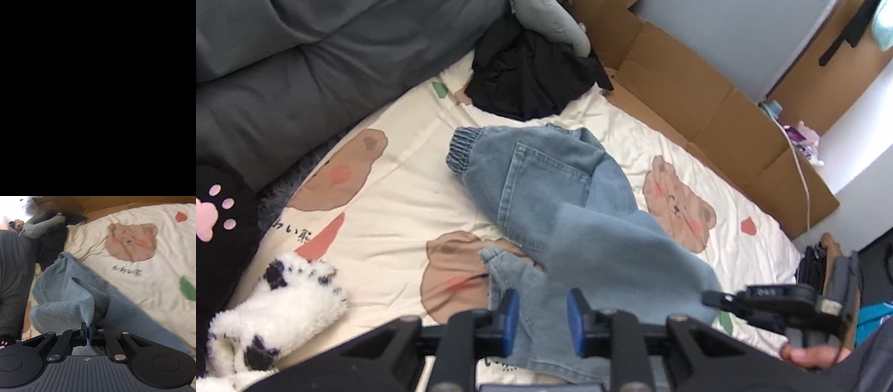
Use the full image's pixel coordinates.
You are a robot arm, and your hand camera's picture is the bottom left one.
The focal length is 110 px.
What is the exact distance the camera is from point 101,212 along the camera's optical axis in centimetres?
52.3

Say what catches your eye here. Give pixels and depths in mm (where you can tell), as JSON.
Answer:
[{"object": "jeans", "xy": [62, 292]}, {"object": "sheet", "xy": [164, 264], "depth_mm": 271}]

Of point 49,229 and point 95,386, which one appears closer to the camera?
point 95,386

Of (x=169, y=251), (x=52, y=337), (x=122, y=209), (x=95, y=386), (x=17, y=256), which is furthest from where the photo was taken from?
(x=17, y=256)

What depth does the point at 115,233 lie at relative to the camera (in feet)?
1.290

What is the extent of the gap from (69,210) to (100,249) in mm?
470

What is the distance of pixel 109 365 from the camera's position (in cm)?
5.0

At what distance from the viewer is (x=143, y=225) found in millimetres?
337

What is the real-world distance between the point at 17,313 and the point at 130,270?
0.668 metres

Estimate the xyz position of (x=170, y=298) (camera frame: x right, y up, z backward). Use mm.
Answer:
(183, -9, -243)

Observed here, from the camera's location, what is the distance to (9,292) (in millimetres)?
525

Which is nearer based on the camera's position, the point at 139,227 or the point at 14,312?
the point at 139,227

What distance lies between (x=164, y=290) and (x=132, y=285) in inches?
3.58

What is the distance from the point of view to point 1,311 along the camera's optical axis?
493 millimetres

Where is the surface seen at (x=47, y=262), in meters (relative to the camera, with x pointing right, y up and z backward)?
(-0.263, 0.170, -0.534)

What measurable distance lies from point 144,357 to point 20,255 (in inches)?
28.95

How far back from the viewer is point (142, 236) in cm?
32.9

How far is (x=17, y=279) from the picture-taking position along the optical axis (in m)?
0.553
